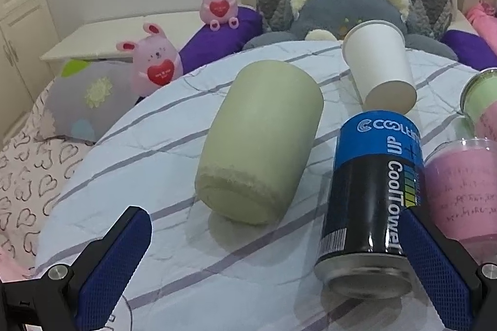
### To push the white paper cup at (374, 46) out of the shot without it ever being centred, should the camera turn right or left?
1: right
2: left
2

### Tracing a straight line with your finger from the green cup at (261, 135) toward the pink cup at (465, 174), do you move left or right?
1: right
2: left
1

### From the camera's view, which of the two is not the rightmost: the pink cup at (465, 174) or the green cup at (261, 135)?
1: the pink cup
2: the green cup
2

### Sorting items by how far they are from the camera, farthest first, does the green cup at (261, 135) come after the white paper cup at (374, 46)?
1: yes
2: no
1

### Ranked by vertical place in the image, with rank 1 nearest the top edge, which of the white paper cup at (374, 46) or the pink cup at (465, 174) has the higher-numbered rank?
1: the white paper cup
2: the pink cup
2

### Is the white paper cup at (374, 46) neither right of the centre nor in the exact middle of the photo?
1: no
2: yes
1

